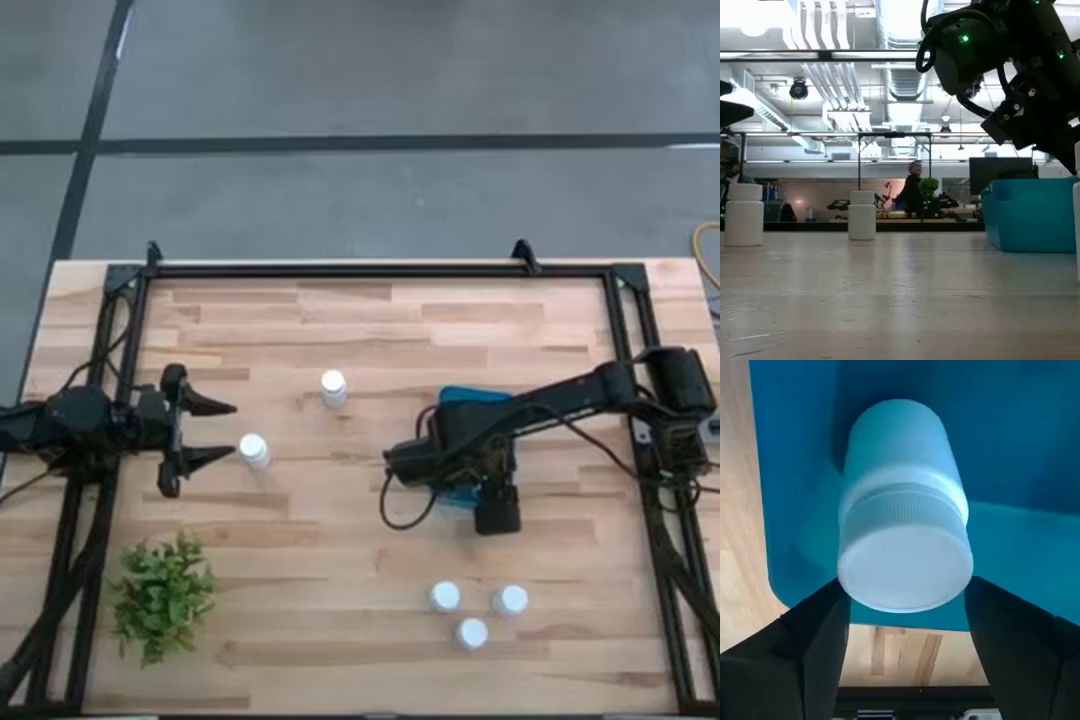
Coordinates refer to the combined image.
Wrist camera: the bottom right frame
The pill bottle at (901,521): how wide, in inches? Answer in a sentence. From the image, the width of the pill bottle at (901,521) is estimated at 1.5 inches.
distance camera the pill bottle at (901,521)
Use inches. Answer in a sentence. From the viewpoint of this photo, the pill bottle at (901,521) is 3.1 inches away.
